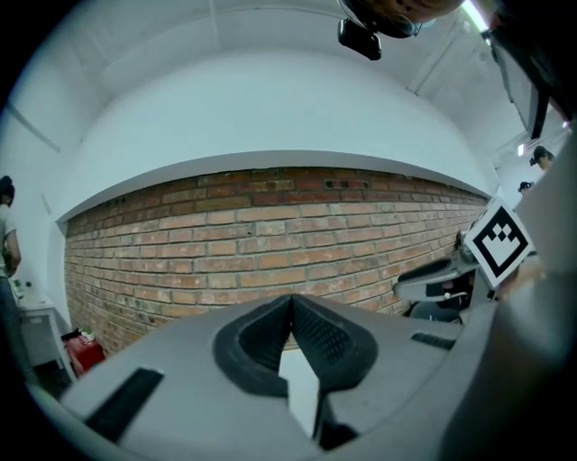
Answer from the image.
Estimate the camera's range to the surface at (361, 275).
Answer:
Looks like 474 millimetres.
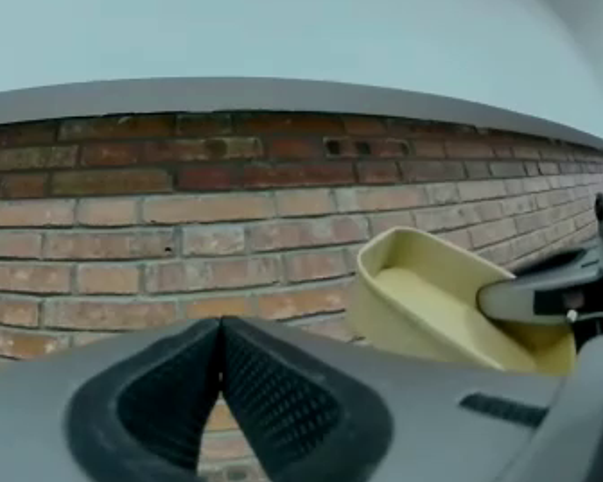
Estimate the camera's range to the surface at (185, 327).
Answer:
Looks like 99 millimetres.
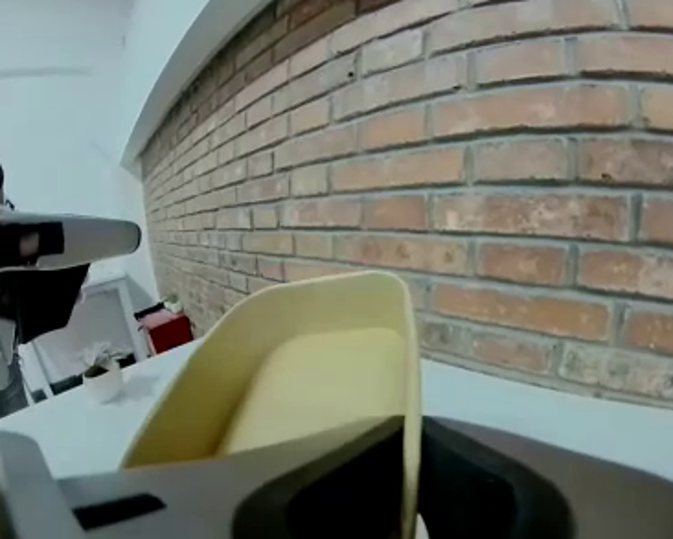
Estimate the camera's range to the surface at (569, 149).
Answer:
Looks like 207 millimetres.
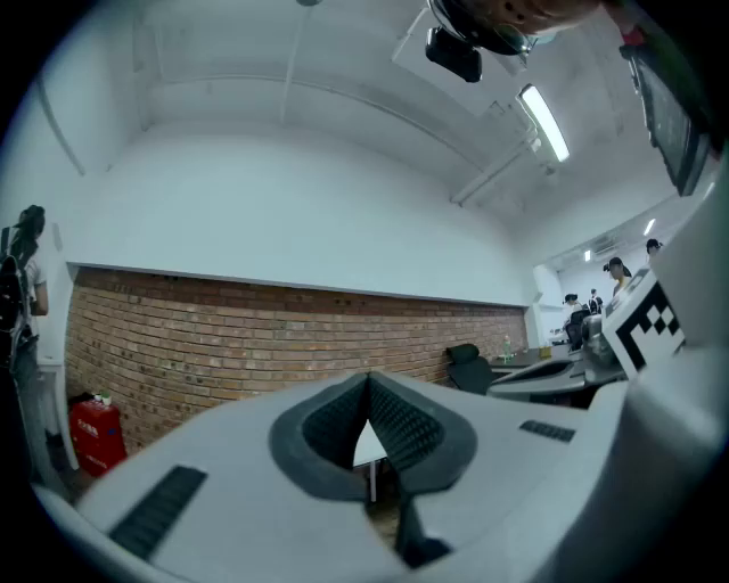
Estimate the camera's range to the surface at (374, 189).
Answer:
Looks like 1382 millimetres.
